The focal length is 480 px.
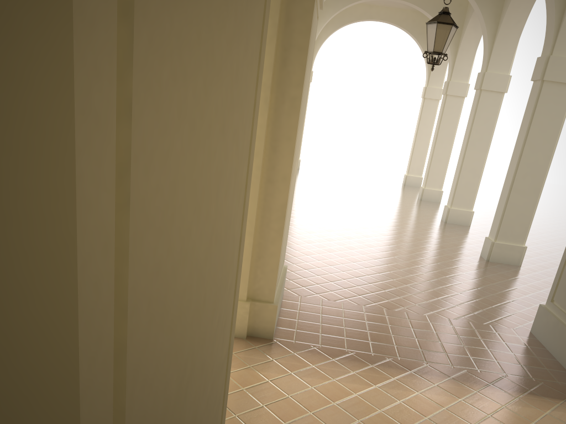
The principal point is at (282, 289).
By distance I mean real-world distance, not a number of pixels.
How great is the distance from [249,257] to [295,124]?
142cm

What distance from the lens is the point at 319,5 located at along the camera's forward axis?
5.42m

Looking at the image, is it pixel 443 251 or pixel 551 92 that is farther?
pixel 443 251

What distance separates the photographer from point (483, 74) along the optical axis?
1251cm

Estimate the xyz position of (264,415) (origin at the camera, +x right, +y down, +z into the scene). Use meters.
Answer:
(-0.16, 1.08, 4.13)

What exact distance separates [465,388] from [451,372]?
0.30 metres

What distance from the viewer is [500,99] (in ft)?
41.5

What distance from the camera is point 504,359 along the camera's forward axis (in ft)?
19.1

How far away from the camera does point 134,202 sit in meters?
0.67

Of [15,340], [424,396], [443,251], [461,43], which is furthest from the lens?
[461,43]

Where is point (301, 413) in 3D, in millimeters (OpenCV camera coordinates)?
(162, 1087, 4235)

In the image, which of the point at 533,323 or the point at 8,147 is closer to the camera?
the point at 8,147

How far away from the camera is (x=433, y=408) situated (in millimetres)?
4592

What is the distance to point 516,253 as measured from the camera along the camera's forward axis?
10138mm

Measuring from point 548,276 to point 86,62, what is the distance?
10.7m

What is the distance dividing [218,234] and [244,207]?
49 cm

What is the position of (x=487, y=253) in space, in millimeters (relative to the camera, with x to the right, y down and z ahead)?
(4340, -764, 10258)

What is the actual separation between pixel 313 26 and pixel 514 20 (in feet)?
32.1

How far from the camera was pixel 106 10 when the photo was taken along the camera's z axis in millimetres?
505

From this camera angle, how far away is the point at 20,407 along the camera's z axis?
0.60 m

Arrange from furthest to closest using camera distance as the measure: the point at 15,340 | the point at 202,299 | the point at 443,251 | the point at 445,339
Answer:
the point at 443,251, the point at 445,339, the point at 202,299, the point at 15,340

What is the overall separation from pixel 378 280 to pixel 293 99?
4.07 meters

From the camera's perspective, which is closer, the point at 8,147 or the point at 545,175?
the point at 8,147
